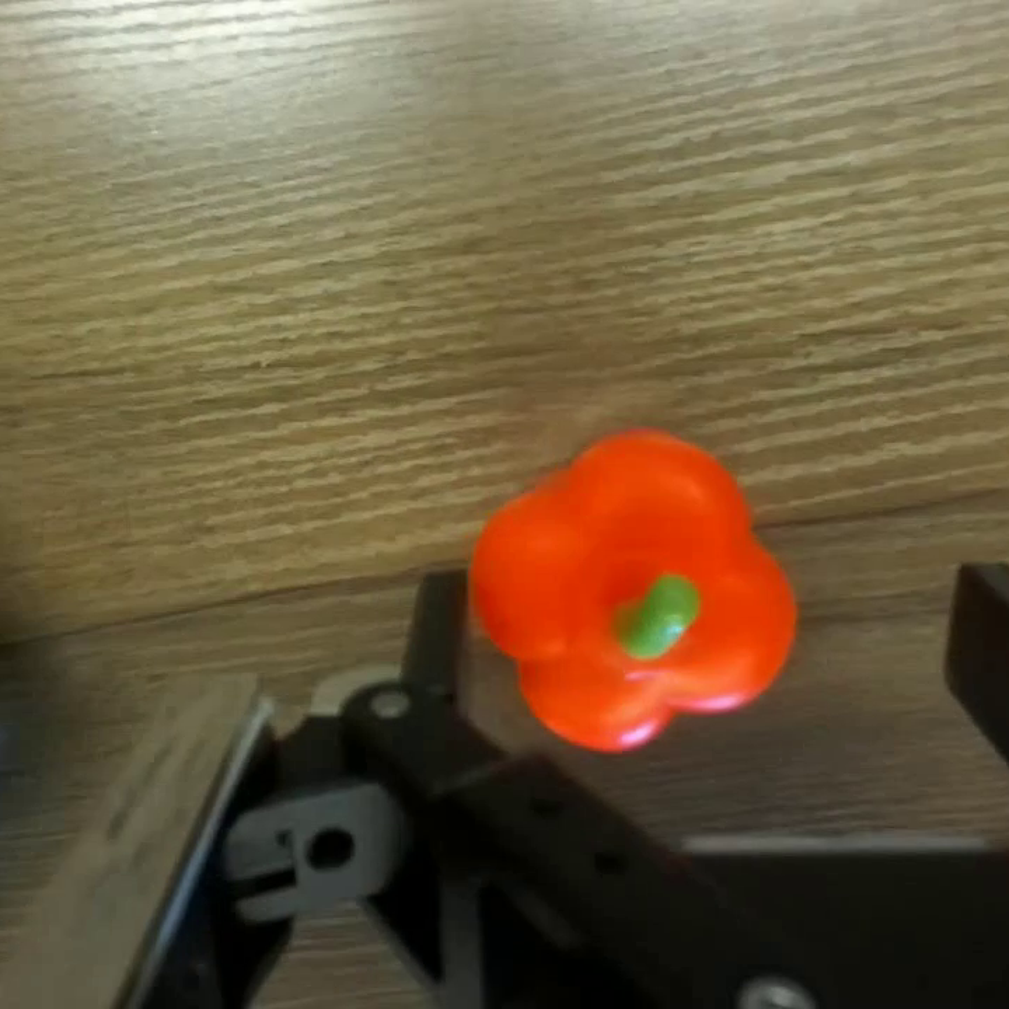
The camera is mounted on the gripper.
Input: How far should the jaws open to grab the pepper at (620, 547)? (Unit: cm) Just the number.
Output: 4.6
Input: How far does the camera sit from the pepper at (620, 547)? (Unit: cm) Just the number.
Output: 16.9
